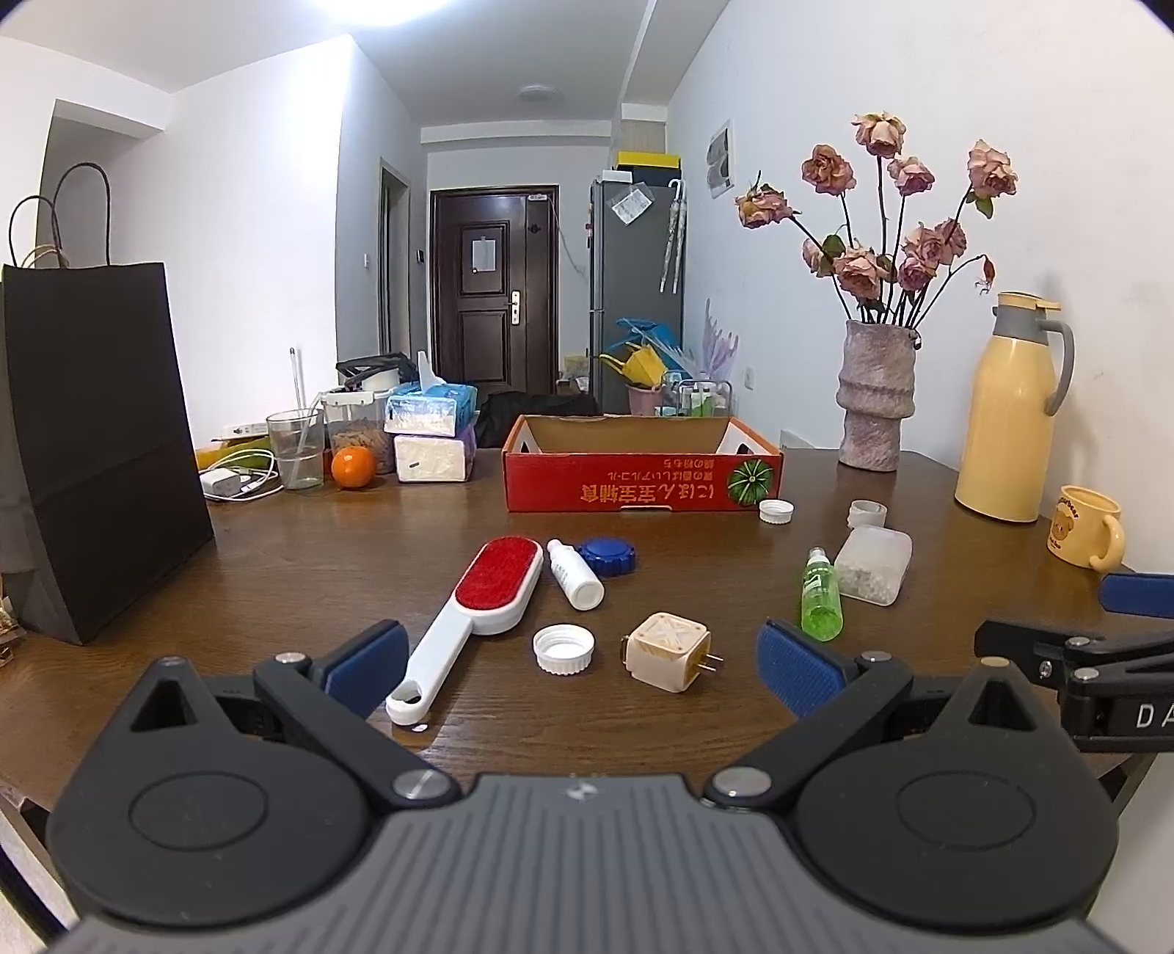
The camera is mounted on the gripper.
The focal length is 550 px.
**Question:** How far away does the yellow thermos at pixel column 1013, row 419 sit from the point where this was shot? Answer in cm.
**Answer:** 56.5 centimeters

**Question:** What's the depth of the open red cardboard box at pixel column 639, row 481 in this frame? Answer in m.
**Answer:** 0.628 meters

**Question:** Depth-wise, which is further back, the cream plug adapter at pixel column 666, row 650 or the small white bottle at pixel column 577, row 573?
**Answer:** the small white bottle

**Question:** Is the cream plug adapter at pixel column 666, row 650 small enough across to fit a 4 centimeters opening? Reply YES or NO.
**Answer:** NO

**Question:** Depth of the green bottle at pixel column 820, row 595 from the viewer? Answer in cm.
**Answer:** 39.2 centimeters

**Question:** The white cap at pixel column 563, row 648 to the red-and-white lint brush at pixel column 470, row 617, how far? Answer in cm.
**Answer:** 7.4 centimeters

